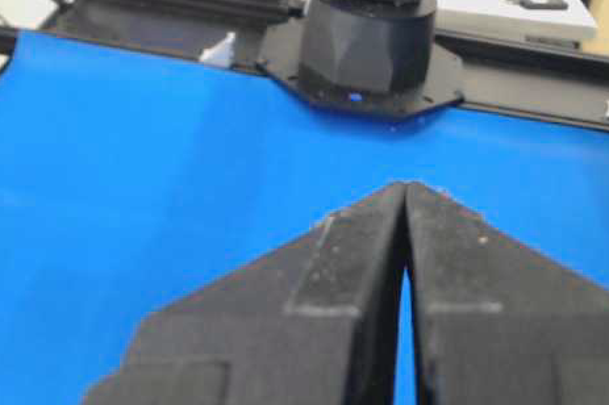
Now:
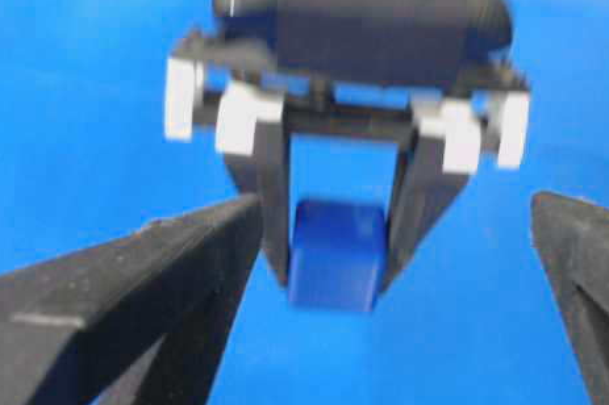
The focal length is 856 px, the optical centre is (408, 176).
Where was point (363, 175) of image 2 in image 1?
hidden
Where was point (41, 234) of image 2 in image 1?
[63, 353]
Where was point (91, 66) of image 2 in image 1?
[117, 199]
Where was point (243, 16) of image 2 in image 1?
moved
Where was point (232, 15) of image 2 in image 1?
moved
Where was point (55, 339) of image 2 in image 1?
on the gripper
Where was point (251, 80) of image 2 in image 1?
moved
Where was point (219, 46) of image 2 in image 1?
moved
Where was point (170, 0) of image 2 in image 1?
[191, 142]
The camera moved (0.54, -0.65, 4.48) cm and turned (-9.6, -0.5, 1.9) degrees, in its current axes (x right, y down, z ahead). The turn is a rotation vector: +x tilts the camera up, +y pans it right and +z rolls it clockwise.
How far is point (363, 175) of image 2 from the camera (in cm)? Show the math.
In image 1: hidden, so can't triangulate
Depth ≈ 53.7 cm
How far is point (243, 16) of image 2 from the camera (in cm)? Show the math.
In image 1: it moved, so can't triangulate
Depth ≈ 24.8 cm
